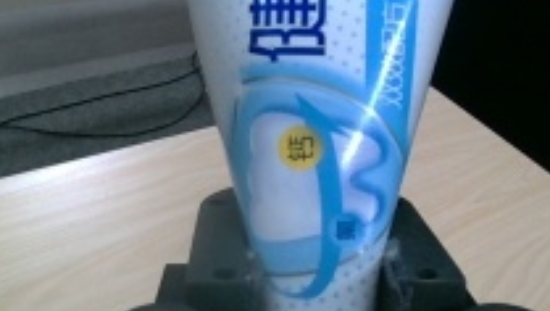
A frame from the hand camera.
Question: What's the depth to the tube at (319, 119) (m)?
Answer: Depth: 0.081 m.

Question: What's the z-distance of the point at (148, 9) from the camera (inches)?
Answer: It's about 75.3 in away.

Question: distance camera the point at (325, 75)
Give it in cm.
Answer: Around 8.0 cm.

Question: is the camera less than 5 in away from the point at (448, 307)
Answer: yep

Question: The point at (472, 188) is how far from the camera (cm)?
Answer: Approximately 50.4 cm.

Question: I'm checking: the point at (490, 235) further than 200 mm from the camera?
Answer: yep

